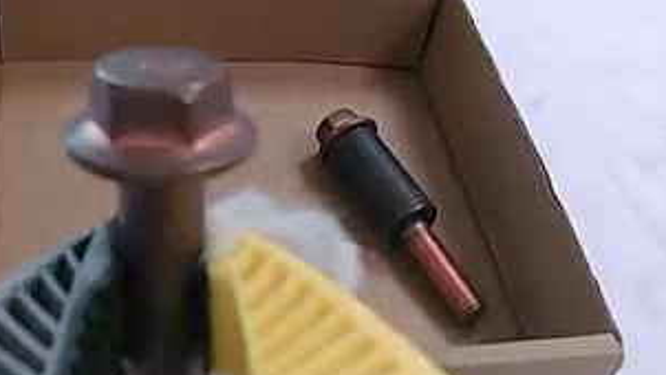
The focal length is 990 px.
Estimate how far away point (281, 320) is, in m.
0.108
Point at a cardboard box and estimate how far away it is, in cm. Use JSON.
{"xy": [402, 56], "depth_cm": 36.5}
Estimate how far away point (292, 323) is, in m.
0.107
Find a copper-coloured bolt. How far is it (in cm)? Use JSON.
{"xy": [398, 206], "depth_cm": 30.1}
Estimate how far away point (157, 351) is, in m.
0.124
